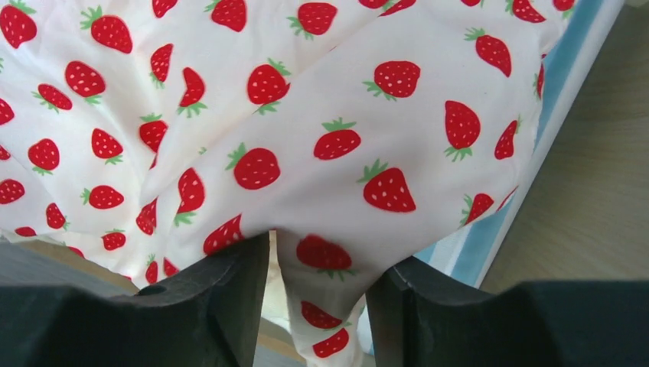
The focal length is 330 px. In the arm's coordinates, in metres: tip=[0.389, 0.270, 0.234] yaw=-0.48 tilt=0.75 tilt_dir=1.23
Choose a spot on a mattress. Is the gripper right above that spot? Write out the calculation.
Mattress: at (461, 255)
Going straight down, the gripper lands at: (313, 227)
Offset right in the image ≈ 0.100 m
Offset up in the image ≈ -0.052 m
Image right, in the arm's axes = (cos(yaw), sin(yaw)) = (cos(-0.48), sin(-0.48)) = (0.887, -0.462)
Image up, in the arm's axes = (-sin(yaw), cos(yaw)) = (0.462, 0.887)
Move = offset right × image right + offset up × image up = 0.100 × (0.887, -0.462) + (-0.052) × (0.462, 0.887) = (0.065, -0.092) m
Target = tip + move = (0.389, 0.270) + (0.065, -0.092) = (0.454, 0.178) m
Distance to move = √(0.065² + (-0.092)²) = 0.113 m
Lined up (within 0.02 m)? 0.113 ≥ 0.02, so no
